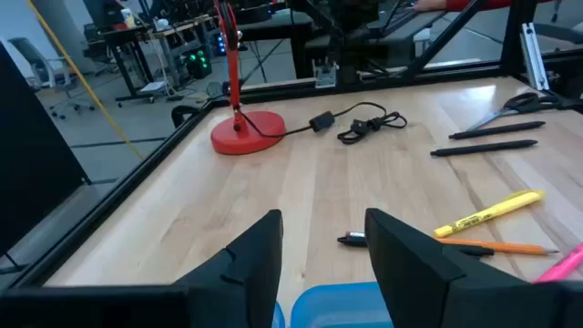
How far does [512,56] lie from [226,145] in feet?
2.145

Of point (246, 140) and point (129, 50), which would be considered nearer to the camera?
point (246, 140)

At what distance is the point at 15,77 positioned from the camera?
2059mm

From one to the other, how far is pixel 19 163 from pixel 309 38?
7.095 ft

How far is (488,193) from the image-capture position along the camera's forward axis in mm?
350

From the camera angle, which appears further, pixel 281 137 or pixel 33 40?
pixel 33 40

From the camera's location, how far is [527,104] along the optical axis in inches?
20.44

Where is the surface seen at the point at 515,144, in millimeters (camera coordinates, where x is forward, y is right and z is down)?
(418, 317, -33)

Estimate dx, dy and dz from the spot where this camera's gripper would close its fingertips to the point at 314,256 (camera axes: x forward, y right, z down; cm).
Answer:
(20.4, 1.2, 7.6)

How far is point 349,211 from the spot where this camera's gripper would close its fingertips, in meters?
0.263

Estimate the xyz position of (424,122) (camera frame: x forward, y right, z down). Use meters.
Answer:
(0.536, 0.238, -0.082)

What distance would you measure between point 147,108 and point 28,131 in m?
2.311

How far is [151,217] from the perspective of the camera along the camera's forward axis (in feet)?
1.376

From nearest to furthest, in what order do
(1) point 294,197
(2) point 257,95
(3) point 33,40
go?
(1) point 294,197, (2) point 257,95, (3) point 33,40

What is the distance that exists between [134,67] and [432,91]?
18.014 ft

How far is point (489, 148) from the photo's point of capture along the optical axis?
424mm

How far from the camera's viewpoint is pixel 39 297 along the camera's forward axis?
3.6 cm

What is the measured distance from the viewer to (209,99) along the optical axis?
811 mm

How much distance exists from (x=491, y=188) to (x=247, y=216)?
30.7 centimetres

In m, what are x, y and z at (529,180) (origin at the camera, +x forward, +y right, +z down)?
(0.359, 0.290, 0.017)

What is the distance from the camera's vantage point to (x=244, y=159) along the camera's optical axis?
522 millimetres

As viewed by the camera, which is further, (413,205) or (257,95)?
(257,95)

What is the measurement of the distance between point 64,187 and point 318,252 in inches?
107.04

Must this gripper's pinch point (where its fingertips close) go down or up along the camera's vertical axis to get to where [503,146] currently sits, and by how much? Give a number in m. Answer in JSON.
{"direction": "up", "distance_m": 0.049}

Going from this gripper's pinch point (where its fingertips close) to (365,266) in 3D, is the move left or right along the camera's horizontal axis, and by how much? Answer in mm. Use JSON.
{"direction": "right", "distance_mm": 61}

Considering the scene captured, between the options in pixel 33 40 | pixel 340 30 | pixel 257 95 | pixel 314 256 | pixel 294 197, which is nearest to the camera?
pixel 314 256

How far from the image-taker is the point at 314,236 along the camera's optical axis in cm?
33.8
